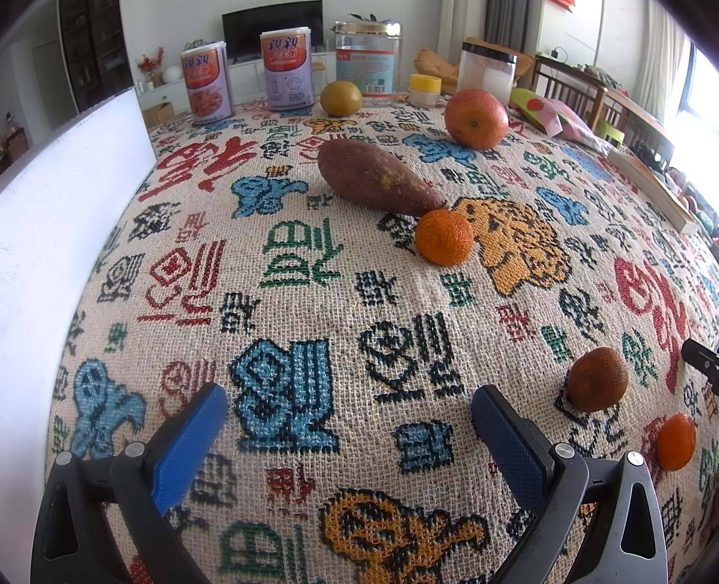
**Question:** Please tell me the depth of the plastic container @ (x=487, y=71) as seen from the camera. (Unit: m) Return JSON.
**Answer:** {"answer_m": 0.309}

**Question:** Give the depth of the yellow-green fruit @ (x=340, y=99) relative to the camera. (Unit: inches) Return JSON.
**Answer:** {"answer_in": 11.5}

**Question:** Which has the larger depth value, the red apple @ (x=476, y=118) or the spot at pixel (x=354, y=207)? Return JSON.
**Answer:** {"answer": "red apple @ (x=476, y=118)"}

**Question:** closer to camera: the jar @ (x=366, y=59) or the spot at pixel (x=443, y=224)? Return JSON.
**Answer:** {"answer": "spot at pixel (x=443, y=224)"}

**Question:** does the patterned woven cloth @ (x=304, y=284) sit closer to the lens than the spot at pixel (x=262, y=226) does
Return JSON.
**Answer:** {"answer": true}

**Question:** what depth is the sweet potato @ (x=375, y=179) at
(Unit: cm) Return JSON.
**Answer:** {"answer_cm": 16.7}

